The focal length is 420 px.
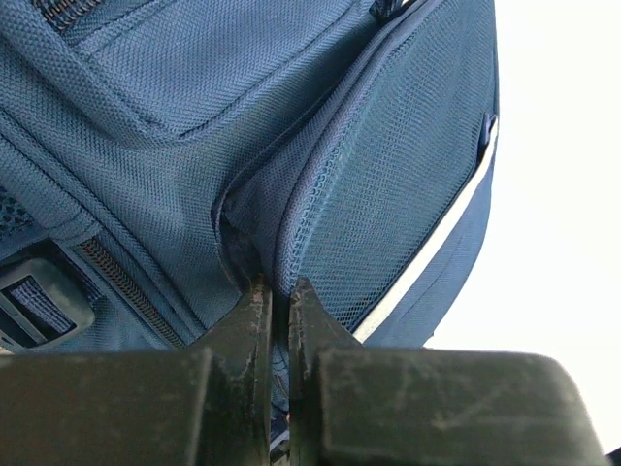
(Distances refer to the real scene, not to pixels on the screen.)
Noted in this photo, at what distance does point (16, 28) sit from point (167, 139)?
4.4 cm

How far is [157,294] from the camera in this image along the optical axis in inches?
5.56

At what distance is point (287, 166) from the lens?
0.146m

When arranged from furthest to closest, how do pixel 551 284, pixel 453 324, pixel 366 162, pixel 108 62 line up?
pixel 453 324, pixel 551 284, pixel 366 162, pixel 108 62

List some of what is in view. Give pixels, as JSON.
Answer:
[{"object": "mesh side pocket", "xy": [389, 185]}]

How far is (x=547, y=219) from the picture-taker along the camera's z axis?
52.8cm

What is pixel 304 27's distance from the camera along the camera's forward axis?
154mm

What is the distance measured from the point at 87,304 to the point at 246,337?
0.094 m

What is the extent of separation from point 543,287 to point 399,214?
1.412 ft

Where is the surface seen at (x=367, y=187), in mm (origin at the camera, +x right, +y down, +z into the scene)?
(23, -18, 174)

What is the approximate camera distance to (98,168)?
0.381 ft

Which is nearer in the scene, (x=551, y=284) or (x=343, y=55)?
(x=343, y=55)

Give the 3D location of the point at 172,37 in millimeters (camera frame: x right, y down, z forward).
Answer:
(-41, -58, 123)

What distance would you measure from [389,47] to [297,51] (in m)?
0.037

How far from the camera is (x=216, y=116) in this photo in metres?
0.134

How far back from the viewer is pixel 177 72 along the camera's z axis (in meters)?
0.124

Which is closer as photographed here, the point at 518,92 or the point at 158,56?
the point at 158,56

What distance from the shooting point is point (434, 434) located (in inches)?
1.22
